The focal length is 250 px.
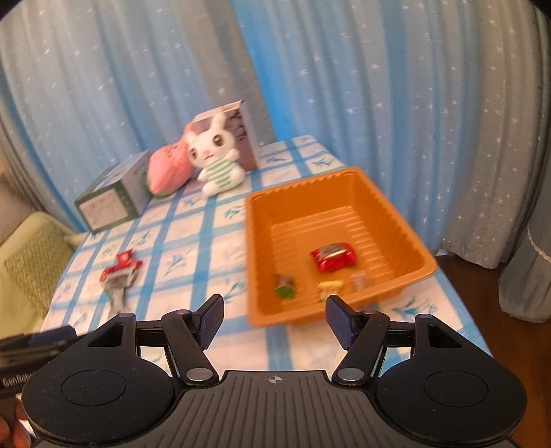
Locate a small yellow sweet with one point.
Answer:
[329,288]

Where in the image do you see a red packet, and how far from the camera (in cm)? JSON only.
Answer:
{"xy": [332, 257], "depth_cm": 34.9}

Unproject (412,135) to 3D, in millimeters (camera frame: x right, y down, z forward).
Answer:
(493, -369, 778)

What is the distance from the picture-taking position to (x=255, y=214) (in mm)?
440

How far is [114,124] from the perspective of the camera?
829 millimetres

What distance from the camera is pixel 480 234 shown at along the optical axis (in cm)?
97.5

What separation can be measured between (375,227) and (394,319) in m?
0.16

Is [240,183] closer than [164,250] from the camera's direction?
No

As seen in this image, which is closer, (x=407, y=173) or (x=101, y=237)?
(x=101, y=237)

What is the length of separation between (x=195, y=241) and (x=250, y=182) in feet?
0.72

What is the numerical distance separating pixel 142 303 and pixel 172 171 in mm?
405

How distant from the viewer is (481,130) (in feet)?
2.33

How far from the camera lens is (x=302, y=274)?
38.1 centimetres

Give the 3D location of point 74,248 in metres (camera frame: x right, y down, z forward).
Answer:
(-1.165, 0.057, 1.171)

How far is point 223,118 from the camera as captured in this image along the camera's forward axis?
587 mm

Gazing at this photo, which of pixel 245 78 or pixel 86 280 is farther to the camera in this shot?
pixel 245 78

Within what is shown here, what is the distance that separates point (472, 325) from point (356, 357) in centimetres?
28.8

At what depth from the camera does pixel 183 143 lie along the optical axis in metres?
0.66

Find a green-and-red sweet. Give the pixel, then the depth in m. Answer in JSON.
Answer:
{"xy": [285, 286], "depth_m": 0.348}

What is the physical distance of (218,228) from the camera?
20.62 inches
